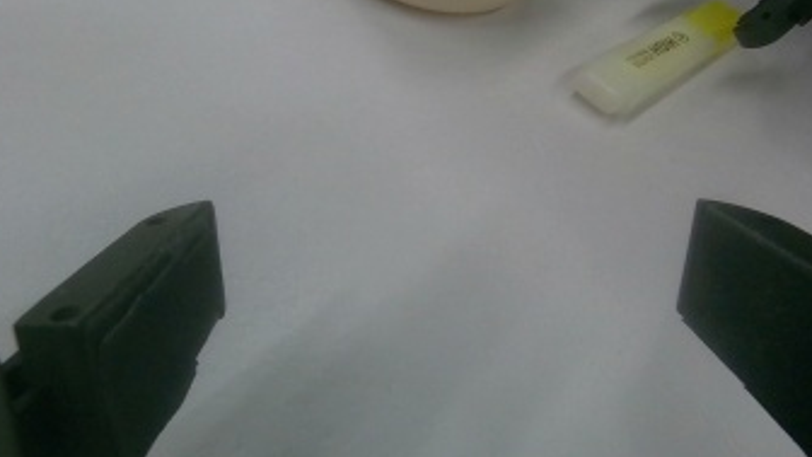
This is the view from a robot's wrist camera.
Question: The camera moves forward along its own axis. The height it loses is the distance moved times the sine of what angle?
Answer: roughly 54 degrees

